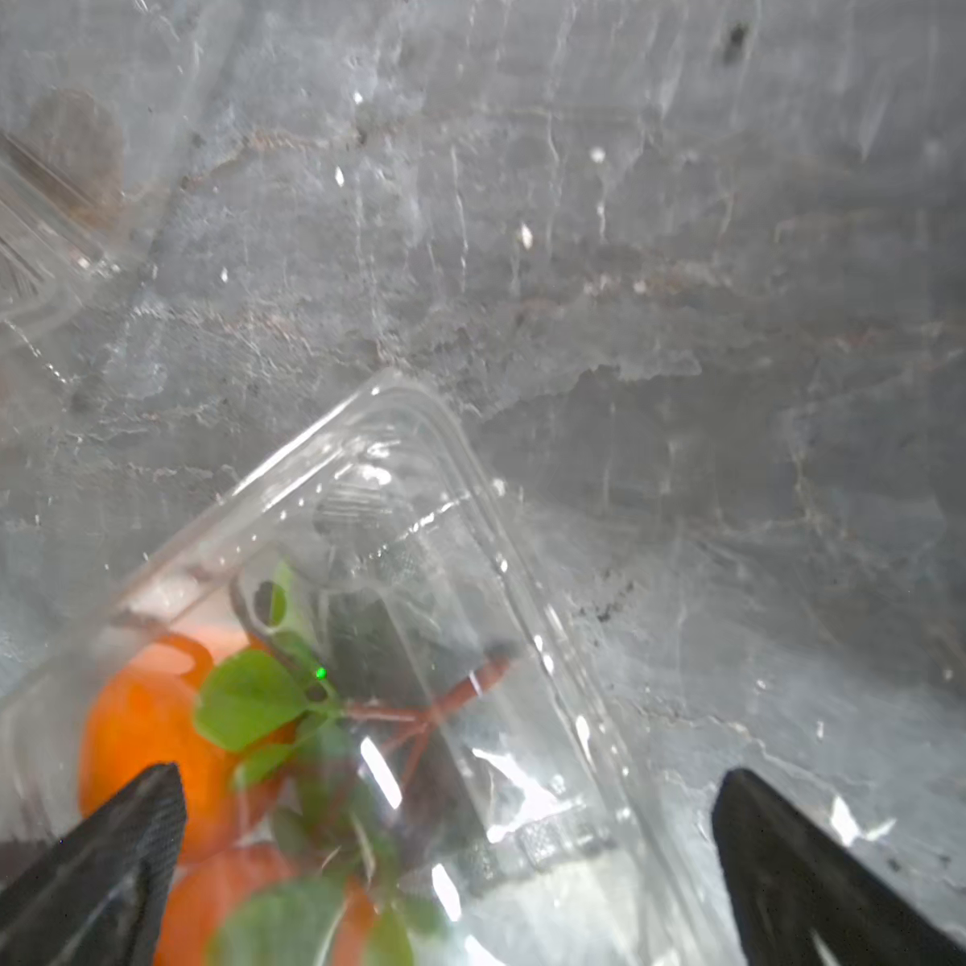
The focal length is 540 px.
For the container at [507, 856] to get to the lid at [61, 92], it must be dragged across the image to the left.
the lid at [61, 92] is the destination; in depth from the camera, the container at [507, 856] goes farther
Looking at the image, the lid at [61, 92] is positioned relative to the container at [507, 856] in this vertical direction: up.
